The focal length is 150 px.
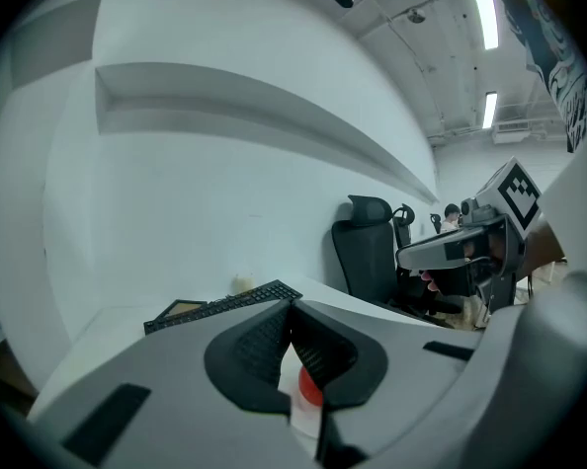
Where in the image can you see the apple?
(310,386)

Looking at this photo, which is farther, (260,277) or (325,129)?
(325,129)

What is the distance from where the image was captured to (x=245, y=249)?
0.539 m

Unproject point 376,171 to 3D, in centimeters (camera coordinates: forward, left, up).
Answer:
(108.6, -68.3, 51.7)

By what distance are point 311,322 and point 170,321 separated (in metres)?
0.382

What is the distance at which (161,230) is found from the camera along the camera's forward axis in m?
0.378

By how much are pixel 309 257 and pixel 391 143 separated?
3.554ft

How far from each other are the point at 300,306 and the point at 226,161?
1.810ft

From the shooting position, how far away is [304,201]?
0.683 m

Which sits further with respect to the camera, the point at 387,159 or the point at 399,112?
the point at 399,112

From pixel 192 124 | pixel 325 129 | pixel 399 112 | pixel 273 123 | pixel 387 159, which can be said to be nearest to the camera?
pixel 192 124

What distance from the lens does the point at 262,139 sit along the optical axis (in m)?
0.546

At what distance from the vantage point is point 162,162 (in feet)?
1.173

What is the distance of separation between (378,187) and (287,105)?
0.974 meters

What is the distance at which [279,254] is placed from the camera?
621 millimetres

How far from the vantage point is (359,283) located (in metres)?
0.744

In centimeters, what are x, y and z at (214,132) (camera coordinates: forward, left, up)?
(44.0, 28.7, 37.1)

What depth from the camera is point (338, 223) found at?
0.738 metres
